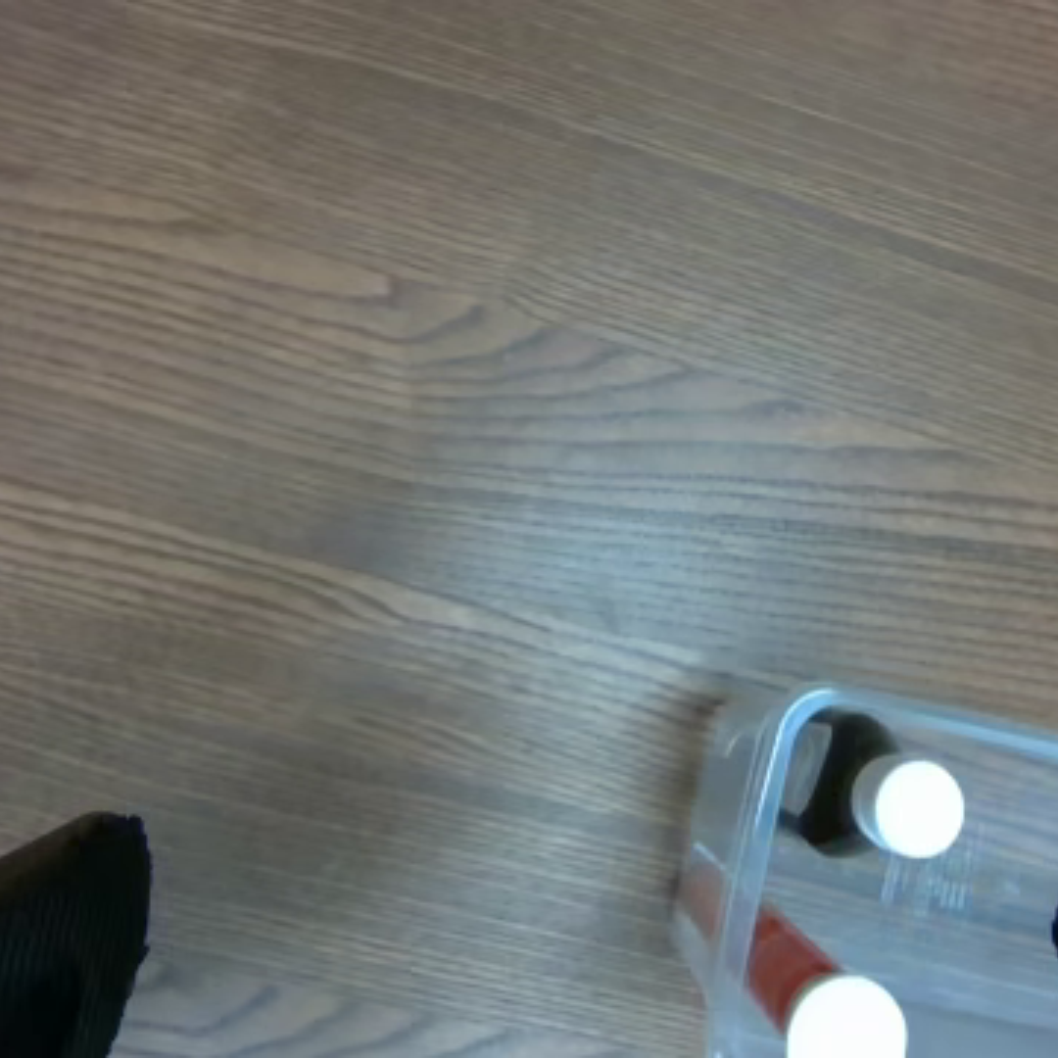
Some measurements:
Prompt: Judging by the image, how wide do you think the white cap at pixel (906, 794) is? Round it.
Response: Something like 3 cm.

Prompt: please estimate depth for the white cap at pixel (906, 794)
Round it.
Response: Roughly 30 cm.

